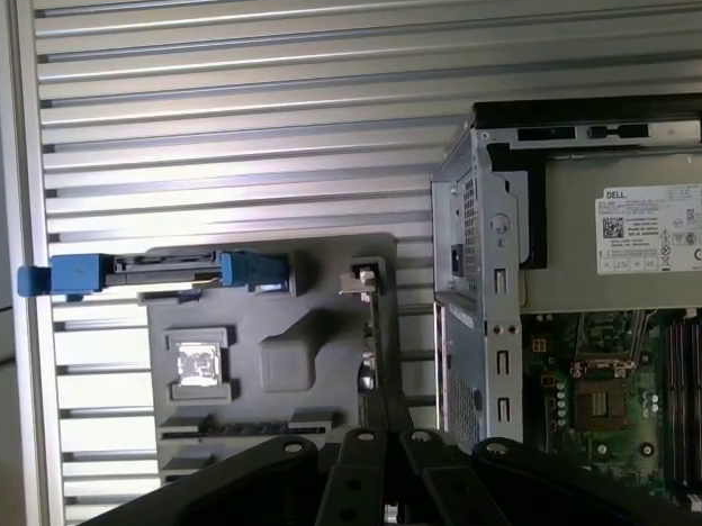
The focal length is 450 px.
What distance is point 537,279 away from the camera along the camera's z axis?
0.22 meters

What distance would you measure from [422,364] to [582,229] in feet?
0.65

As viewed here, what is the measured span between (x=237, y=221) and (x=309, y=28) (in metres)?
0.18

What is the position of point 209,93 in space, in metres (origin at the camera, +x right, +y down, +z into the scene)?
(-0.122, -0.146, 0.384)

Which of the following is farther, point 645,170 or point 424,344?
point 424,344

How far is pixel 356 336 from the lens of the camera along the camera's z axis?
14.64 inches

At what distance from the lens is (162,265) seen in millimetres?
232

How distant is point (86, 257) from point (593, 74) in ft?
1.29

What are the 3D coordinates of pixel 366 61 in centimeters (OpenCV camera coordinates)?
(1.3, -17.1, 37.6)

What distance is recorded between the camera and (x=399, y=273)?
376 mm

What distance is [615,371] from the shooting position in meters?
0.35

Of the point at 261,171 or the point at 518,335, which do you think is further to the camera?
the point at 261,171

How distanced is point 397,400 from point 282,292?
0.672 feet

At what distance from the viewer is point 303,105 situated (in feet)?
1.25

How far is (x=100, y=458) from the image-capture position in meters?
0.39

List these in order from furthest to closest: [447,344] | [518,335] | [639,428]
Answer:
1. [639,428]
2. [447,344]
3. [518,335]

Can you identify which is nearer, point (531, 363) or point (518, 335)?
point (518, 335)

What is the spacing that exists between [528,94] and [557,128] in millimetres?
185

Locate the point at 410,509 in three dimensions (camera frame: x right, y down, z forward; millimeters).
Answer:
(13, 56, 100)

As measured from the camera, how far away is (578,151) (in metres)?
0.21

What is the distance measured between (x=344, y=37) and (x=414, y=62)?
6.3cm

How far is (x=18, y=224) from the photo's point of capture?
0.39 metres

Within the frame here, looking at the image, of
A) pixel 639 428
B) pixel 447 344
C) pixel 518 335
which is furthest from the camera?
pixel 639 428
